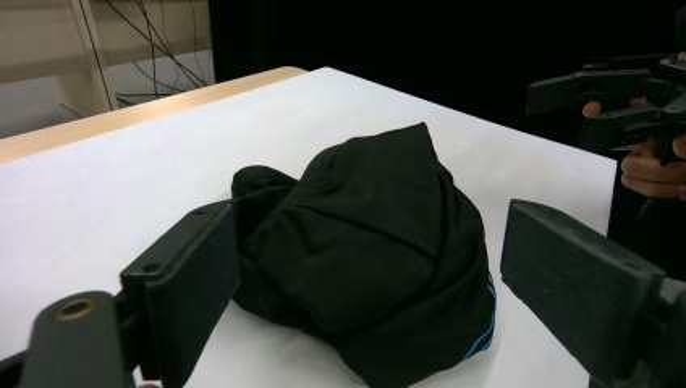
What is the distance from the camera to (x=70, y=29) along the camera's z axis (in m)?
1.319

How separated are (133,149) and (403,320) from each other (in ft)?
1.134

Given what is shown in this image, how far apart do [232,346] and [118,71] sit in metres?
1.787

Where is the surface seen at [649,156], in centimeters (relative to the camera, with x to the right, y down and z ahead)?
(24.4, -3.1, 27.7)

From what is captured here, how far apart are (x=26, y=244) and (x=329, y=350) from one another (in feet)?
0.784

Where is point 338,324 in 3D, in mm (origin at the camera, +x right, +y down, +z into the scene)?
(-2, 67, 180)

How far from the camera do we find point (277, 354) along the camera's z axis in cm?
21.5

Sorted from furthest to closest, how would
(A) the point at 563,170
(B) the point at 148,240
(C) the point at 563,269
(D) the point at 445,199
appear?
(A) the point at 563,170 > (B) the point at 148,240 > (D) the point at 445,199 > (C) the point at 563,269

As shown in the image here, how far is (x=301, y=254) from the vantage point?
0.201 meters

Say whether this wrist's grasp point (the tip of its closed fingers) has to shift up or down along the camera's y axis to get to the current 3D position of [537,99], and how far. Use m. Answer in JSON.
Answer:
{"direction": "up", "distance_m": 0.084}

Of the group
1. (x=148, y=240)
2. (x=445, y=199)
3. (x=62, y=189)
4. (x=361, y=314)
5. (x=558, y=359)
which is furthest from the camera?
(x=62, y=189)

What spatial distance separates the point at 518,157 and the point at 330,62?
105.4 cm

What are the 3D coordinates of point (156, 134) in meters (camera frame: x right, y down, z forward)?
(-0.220, -0.070, 0.412)

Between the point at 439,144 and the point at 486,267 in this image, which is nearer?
the point at 486,267

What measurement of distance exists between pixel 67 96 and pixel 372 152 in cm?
205.8

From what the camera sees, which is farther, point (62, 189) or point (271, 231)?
point (62, 189)

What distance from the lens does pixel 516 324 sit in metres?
0.253

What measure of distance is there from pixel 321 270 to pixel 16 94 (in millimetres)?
1924

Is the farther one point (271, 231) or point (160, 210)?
point (160, 210)

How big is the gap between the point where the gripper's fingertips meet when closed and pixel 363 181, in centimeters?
10.9

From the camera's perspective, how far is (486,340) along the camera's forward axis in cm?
20.7

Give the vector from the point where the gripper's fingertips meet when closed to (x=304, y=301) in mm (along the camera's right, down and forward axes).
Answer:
(-29, 48, 69)

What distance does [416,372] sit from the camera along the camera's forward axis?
20.1 cm

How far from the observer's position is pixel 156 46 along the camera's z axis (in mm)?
1552

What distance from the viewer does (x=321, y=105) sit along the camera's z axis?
1.752 ft

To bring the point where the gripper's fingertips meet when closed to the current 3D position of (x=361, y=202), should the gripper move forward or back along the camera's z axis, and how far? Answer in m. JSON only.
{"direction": "forward", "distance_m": 0.093}

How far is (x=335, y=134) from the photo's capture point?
464mm
